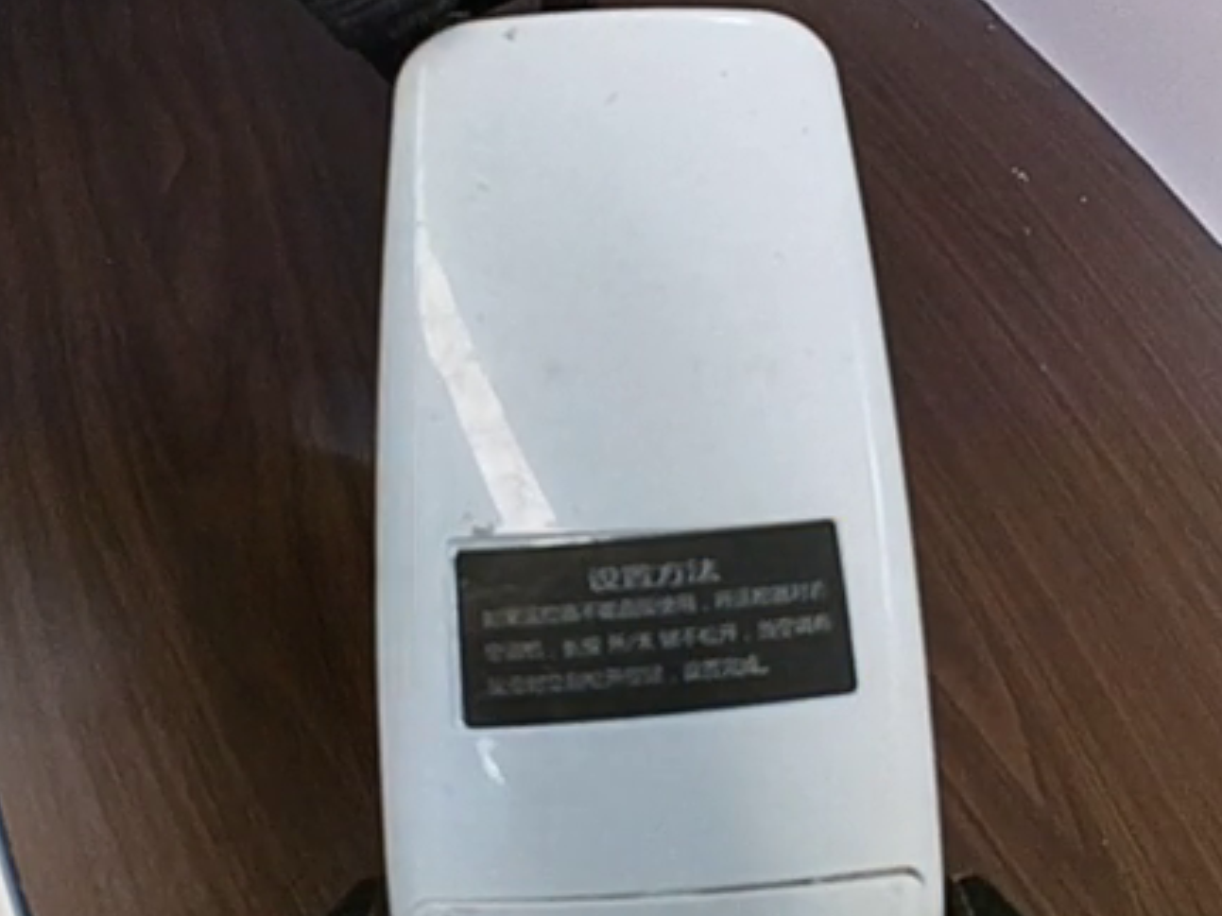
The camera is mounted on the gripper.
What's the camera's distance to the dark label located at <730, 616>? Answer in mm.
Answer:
84 millimetres
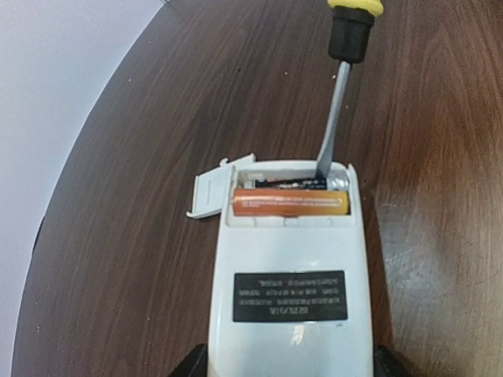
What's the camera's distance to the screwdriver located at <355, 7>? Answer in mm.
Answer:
78 millimetres
